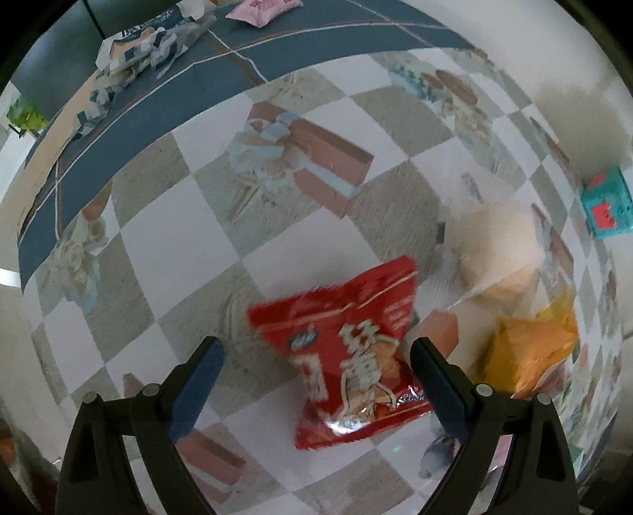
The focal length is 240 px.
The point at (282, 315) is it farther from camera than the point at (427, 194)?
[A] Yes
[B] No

B

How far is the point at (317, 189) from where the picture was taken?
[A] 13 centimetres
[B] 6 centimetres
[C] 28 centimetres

A

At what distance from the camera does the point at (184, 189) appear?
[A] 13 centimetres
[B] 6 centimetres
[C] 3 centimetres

A

